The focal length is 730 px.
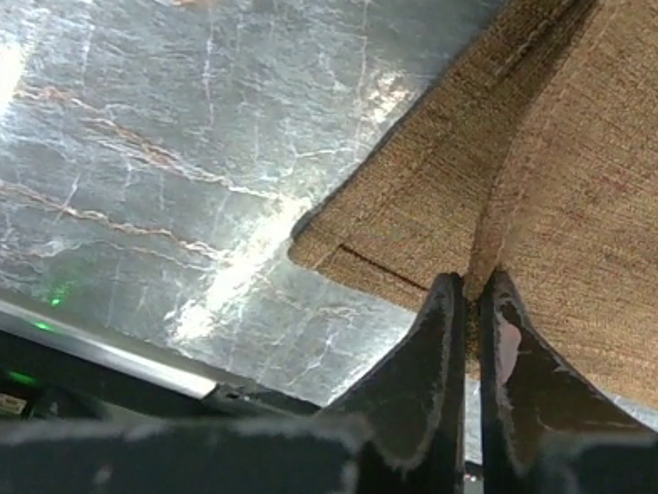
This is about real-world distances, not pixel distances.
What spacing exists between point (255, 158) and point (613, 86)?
0.274 feet

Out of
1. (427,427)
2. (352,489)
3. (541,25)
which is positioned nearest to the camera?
(352,489)

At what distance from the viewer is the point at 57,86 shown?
0.164m

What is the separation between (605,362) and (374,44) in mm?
118

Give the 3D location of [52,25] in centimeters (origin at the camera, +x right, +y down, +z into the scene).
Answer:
(-5.4, -4.4, 15.4)

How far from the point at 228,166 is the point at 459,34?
0.206ft

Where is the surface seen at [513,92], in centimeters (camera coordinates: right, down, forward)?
(4.1, -3.4, 15.5)

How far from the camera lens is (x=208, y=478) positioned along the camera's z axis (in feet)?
0.113

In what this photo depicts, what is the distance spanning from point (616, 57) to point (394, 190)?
0.061m

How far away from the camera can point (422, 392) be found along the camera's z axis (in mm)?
86

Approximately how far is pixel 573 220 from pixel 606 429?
10.8 cm

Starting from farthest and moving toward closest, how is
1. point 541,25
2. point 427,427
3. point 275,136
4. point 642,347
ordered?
point 642,347, point 275,136, point 541,25, point 427,427

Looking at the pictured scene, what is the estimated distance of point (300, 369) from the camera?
22.8 centimetres

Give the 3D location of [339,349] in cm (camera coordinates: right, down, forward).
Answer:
(0.4, 3.0, 22.0)

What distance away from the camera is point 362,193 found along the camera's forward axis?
17.6 cm

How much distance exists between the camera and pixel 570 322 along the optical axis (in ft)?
0.632

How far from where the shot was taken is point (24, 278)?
0.675 ft

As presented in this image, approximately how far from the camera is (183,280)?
20.3 cm

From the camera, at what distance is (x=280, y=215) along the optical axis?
0.186 meters

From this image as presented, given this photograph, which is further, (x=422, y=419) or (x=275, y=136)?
(x=275, y=136)

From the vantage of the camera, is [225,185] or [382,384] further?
[225,185]

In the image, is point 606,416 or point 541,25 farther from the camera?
point 541,25

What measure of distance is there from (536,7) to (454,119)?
32 mm
